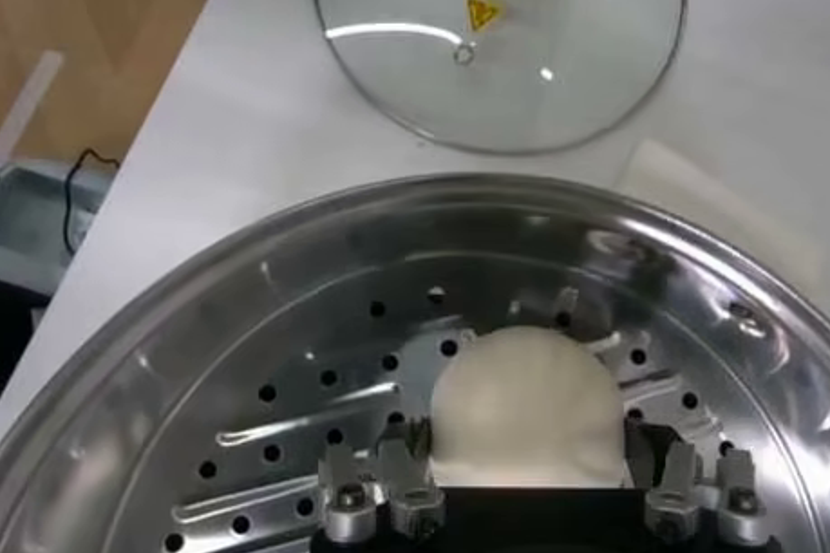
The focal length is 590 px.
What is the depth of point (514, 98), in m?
0.431
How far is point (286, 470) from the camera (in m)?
0.231
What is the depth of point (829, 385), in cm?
18.3
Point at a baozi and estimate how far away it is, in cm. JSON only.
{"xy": [519, 409], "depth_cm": 22.6}
